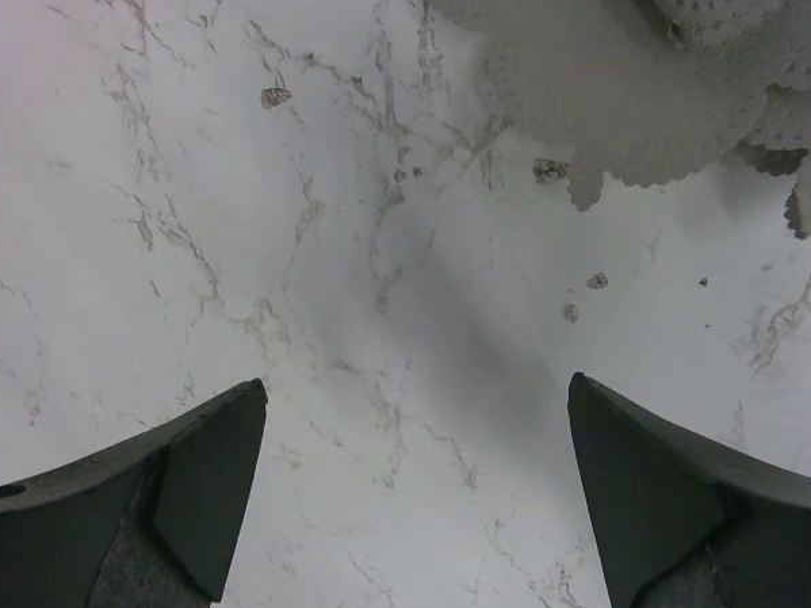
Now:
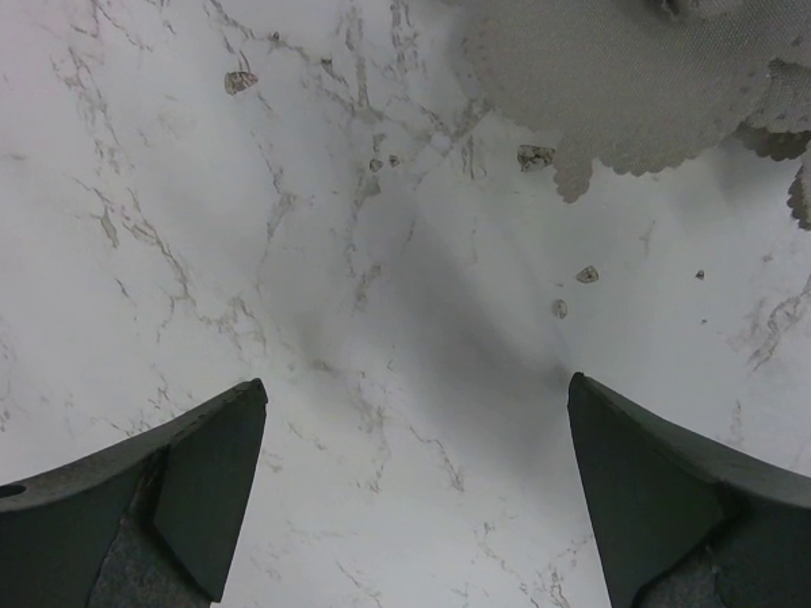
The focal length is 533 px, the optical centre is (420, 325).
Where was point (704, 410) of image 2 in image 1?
[708, 412]
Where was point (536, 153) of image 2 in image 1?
[551, 167]
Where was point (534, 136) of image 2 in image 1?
[549, 150]
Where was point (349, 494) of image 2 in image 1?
[365, 491]
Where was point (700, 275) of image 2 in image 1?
[703, 282]
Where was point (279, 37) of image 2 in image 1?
[313, 56]
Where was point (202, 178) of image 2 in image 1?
[236, 185]
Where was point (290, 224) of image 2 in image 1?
[317, 230]
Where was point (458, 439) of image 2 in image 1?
[471, 437]
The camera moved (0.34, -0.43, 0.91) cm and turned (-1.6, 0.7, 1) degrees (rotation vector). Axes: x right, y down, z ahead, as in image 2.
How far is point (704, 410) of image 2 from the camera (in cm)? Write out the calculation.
Same point in image 1: (708, 412)
Lens distortion: small
Corrected for the turn = (708, 412) rotated by (1.6, -0.7, -1) degrees = (700, 391)
Shift in y = 391 - 410 = -19 px
Pixels from centre = 391 - 325 = 66 px
Depth = (focal length × move down - pixels from centre × move ahead) / shift = (533 × (-0.43) - 66 × 0.91) / (-19) = (-229.19 - 60.06) / (-19) = -289.25 / (-19) = 15.2 cm
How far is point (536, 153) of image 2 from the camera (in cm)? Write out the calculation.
Same point in image 1: (551, 167)
Lens distortion: small
Corrected for the turn = (551, 167) rotated by (1.6, -0.7, -1) degrees = (542, 149)
Shift in x = 542 - 536 = 6 px, too small to triangulate
Estimated depth ≈ 13.3 cm
